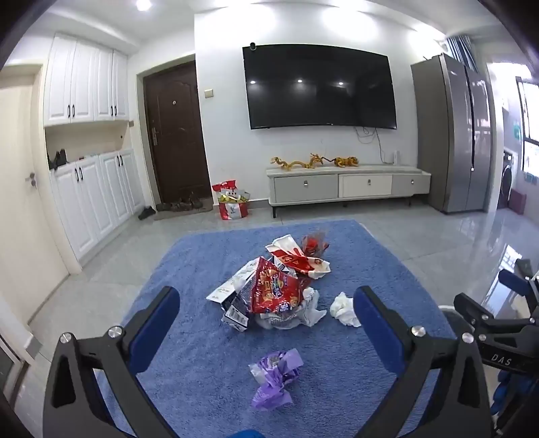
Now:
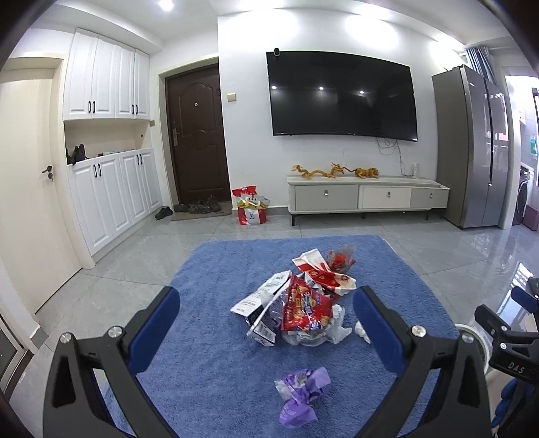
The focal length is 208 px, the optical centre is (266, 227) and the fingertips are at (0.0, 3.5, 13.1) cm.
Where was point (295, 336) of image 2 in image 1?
[267, 319]
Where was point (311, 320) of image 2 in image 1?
[280, 302]
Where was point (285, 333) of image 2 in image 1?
[258, 317]
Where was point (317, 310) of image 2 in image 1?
[285, 291]
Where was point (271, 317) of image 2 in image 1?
[243, 301]
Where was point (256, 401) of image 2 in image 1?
[232, 386]
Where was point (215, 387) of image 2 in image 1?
[193, 374]
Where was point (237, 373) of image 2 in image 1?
[214, 359]
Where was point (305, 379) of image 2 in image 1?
[277, 361]
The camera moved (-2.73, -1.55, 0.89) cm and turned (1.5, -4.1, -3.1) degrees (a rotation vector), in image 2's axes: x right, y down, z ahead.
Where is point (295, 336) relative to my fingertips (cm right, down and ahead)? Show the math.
In image 1: (267, 319)
Lens distortion: too large to triangulate
Depth by eye ≈ 27.8 cm
Right of the camera ≈ 4.4 cm
Down from the camera ≈ 16.3 cm
From the fingertips = (right, down, depth) - fingertips = (4.4, 16.3, 27.8) - (0.0, 3.5, 13.1) = (4.4, 12.8, 14.7) cm
If I closed now, would that point be between the fingertips? no
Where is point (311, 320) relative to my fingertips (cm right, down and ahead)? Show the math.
In image 1: (280, 302)
Lens distortion: too large to triangulate
Depth by eye ≈ 25.2 cm
Right of the camera ≈ 6.0 cm
Down from the camera ≈ 12.5 cm
From the fingertips = (right, down, depth) - fingertips = (6.0, 12.5, 25.2) - (0.0, 3.5, 13.1) = (6.0, 9.0, 12.1) cm
If I closed now, would that point be between the fingertips? no
